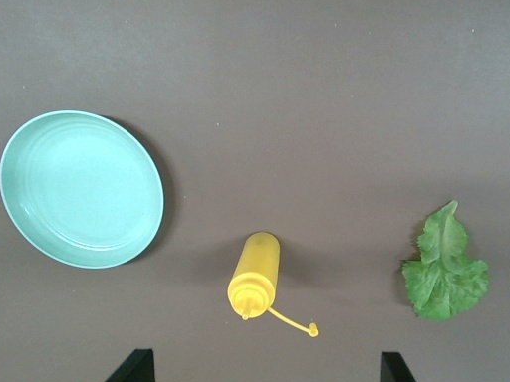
If I slice the image with a vertical cut through the gripper, which piece, right or left, would contain the leaf? Right
Would moving the yellow squeeze bottle located at [252, 286] a bit to the right, as the camera sees it, bring it sideways closer to the leaf? Yes
Which half of the picture would contain the mint green plate located at [82, 189], right or left, after a flip that keeps the left and right edges where they are? Left
